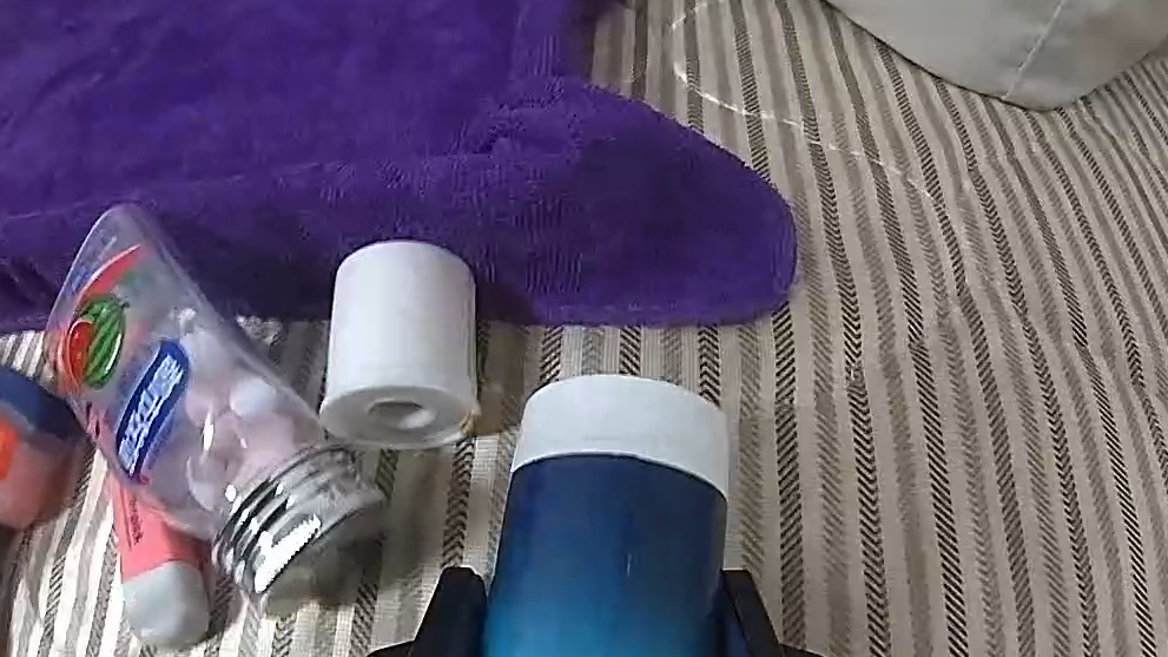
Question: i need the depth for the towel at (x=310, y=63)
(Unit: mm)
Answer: The depth is 197 millimetres.

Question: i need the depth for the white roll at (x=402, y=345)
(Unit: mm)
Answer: The depth is 124 millimetres.

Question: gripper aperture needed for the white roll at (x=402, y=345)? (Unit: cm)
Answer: 2.7 centimetres wide.

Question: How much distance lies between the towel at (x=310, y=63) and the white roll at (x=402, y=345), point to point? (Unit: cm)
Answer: Estimated: 13.4 centimetres.

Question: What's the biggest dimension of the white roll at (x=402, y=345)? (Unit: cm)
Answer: Around 4.0 centimetres, longest side.

